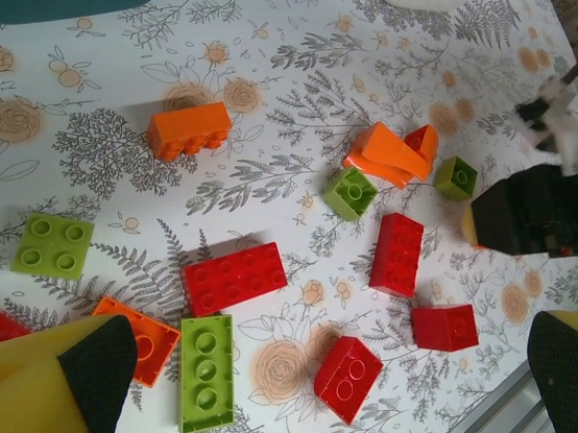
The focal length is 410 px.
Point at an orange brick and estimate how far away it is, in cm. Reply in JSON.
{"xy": [190, 129], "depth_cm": 25.8}
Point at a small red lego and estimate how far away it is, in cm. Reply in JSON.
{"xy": [222, 282], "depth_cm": 25.6}
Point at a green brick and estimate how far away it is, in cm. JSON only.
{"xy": [53, 245], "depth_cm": 21.7}
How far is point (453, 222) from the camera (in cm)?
39.8
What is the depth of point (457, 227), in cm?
39.9
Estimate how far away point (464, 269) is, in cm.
38.9
